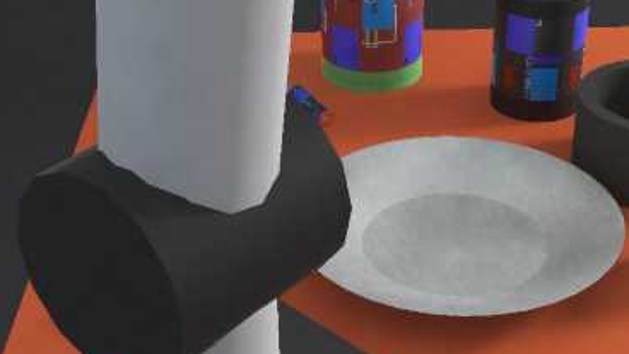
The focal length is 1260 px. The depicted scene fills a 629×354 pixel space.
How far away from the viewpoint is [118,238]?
28.5cm

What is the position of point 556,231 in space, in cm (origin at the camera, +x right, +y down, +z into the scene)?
(12.6, 2.9, 66.3)

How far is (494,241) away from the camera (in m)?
0.66

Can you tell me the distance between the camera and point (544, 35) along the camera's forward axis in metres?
0.75

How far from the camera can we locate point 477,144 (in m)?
0.72

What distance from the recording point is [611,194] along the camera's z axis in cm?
69.7

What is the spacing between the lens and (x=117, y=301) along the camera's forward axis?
0.30 metres

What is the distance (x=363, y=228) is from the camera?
0.67 metres

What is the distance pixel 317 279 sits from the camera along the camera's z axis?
642 mm

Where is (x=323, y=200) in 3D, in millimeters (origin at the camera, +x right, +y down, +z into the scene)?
(2, 6, 315)

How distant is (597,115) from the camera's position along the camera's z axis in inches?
26.98
